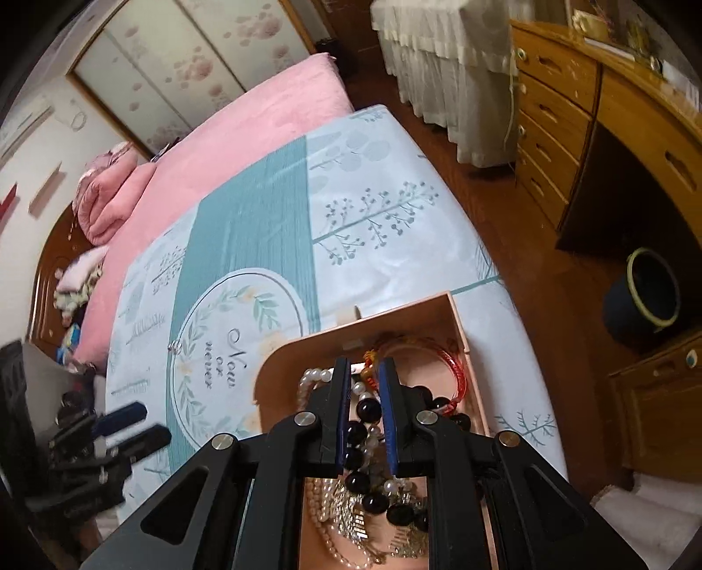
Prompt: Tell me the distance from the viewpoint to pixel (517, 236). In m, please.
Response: around 0.870 m

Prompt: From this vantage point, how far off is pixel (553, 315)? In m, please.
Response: around 0.723 m

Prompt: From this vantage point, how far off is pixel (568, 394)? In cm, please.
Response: around 61.4 cm

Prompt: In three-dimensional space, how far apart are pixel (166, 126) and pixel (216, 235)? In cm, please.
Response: around 289.9 cm

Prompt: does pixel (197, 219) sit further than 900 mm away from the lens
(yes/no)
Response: no

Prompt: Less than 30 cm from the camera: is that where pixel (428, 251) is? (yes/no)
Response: yes

